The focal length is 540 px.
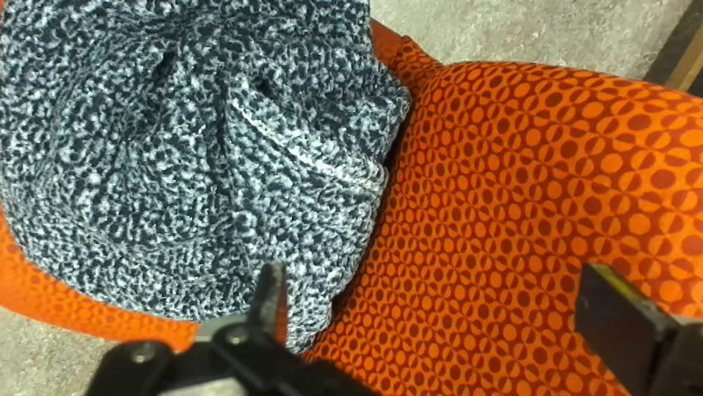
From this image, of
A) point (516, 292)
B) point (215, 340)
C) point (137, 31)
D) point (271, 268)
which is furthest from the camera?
point (137, 31)

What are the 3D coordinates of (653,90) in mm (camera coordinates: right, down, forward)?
(199, -71, 367)

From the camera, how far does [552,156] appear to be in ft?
1.262

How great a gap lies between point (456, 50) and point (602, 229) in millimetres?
931

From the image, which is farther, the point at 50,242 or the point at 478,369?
the point at 50,242

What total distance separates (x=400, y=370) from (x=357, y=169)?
19.1cm

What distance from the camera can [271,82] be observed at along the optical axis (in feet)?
1.416

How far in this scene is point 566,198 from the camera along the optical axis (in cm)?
37.6

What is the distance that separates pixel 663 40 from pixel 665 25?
3.6cm

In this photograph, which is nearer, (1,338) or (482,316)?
(482,316)

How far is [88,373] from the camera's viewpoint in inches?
50.32

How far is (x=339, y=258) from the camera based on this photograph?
517mm

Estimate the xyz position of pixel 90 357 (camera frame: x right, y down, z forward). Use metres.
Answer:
(-0.632, 0.386, 1.268)

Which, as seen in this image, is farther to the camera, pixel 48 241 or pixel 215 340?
pixel 48 241

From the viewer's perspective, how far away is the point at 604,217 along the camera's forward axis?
0.352 m

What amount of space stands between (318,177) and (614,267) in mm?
234

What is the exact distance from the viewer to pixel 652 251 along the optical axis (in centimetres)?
32.8

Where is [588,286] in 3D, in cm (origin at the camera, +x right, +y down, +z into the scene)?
(6.6, 2.5, 15.4)

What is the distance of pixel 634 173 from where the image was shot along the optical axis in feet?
1.118

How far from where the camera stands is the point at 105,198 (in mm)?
494

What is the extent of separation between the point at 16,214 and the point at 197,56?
278mm

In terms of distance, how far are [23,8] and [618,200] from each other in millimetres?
525

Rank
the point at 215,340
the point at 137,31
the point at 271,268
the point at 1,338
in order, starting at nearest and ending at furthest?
1. the point at 215,340
2. the point at 271,268
3. the point at 137,31
4. the point at 1,338
